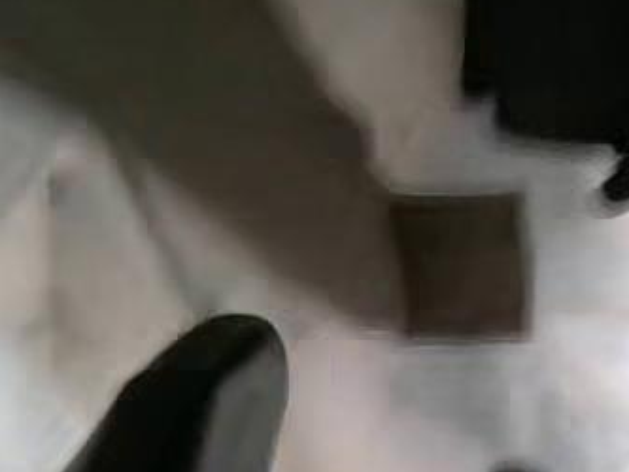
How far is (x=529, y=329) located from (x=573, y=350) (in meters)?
0.038

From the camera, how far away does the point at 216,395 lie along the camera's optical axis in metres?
0.079

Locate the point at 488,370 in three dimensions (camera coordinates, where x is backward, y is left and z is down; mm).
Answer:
(-613, -144, 112)

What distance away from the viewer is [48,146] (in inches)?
32.37

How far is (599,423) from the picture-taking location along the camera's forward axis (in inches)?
22.72

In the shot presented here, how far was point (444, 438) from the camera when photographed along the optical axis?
2.023 feet

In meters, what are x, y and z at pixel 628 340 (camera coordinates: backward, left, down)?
(-0.580, -0.249, 0.083)

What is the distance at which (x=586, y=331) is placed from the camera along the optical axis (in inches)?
23.30

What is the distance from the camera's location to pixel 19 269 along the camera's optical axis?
0.814m

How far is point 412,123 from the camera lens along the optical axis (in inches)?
26.95

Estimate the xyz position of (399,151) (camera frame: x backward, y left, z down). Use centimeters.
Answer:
(-68.0, -7.7, -7.3)

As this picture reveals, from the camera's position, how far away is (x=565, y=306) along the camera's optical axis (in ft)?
1.969

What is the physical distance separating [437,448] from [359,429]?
2.71 inches

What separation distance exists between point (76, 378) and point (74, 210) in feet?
0.553

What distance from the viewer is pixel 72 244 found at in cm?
79.6

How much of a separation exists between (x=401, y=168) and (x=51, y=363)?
0.402m
